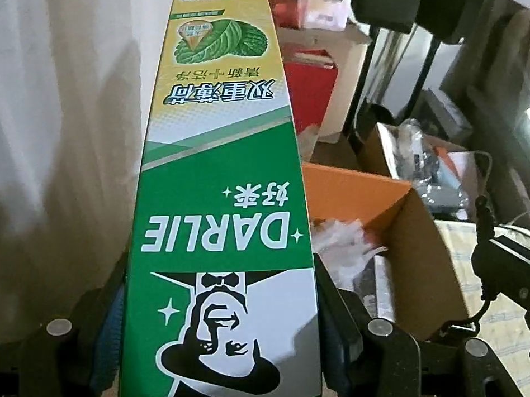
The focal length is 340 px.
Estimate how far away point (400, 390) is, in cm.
5.0
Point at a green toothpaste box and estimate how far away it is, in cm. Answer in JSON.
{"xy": [219, 390], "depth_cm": 7.0}
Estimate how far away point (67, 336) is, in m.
0.068
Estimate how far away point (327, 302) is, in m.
0.082
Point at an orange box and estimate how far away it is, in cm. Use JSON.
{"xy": [387, 205], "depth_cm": 30.4}
